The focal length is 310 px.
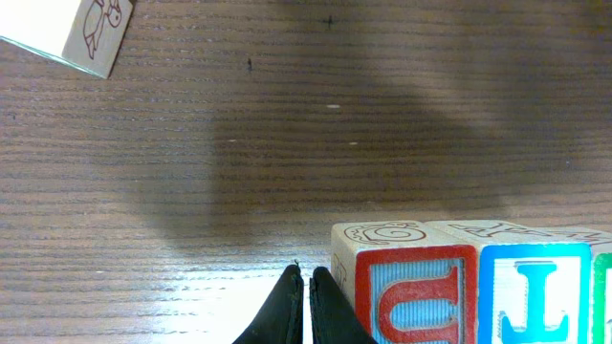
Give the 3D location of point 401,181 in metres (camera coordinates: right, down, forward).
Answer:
(0.041, 0.004, 0.137)

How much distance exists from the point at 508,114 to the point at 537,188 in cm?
3.9

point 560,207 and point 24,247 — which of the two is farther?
point 560,207

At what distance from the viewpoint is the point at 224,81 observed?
12.5 cm

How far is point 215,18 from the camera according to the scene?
123 millimetres

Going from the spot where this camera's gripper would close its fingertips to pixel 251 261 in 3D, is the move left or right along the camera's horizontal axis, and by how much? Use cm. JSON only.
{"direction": "left", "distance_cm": 2.3}

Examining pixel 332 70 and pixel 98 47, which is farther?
pixel 332 70

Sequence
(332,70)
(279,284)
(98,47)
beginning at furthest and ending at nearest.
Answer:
(332,70), (98,47), (279,284)

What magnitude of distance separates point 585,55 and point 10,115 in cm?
24.7

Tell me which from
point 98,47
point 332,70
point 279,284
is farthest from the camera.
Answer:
point 332,70

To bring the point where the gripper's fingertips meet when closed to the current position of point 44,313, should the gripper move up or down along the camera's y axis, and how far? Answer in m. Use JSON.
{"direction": "down", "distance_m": 0.021}

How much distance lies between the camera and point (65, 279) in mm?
120

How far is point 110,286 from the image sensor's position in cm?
12.3

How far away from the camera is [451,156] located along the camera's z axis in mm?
139

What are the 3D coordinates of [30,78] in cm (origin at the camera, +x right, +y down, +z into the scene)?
(-10.4, -3.5, 11.5)

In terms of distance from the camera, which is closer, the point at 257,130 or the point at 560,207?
the point at 257,130

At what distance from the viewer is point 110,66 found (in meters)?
0.117

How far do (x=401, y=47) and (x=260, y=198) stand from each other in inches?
3.48

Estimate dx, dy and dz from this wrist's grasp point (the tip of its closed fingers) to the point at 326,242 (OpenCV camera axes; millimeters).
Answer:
(9, -4, 38)

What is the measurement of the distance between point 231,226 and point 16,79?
97 millimetres

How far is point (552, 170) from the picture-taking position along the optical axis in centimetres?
14.6

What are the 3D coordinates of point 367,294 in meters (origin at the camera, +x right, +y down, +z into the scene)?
(0.016, 0.032, 0.081)

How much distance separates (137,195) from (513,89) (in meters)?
0.170

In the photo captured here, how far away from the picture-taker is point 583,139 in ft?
0.485

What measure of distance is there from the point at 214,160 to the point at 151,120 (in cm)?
2.9

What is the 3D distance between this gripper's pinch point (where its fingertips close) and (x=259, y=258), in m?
0.040

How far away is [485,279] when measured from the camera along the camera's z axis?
0.083 meters
